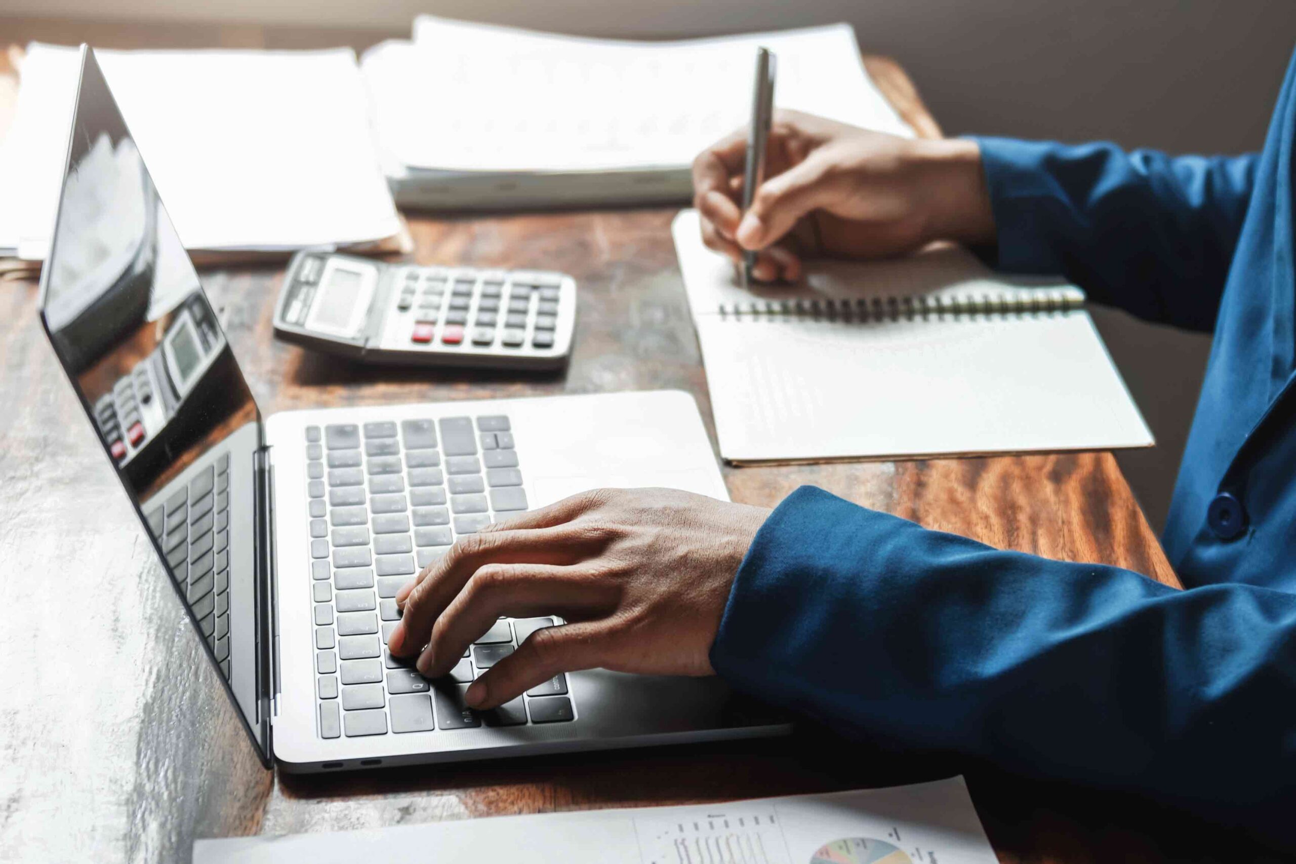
If you stretched a string from the spiral notebook at (x=902, y=362) straight to the white paper document at (x=596, y=93), how long would it be?
Answer: 30.6 centimetres
how far the point at (x=547, y=702) from the blue shirt sleeve at (x=1121, y=221)
Answer: 46.3 centimetres
What's the depth of the white paper document at (x=596, y=93) in this frame?
Answer: 105.2 centimetres
the depth at the calculator?
Answer: 85.2 centimetres
What's the range from the camera to the spiral notebook?
Answer: 85.6 centimetres
I wonder if the point at (x=547, y=702) is further away from the camera than the blue shirt sleeve at (x=1121, y=221). (yes/no)
Answer: No
Which object has the greater depth, the point at (x=256, y=76) or the point at (x=68, y=679)?
Answer: The point at (x=256, y=76)
Quick one: depth of the point at (x=155, y=637)?
Answer: 69.7 centimetres
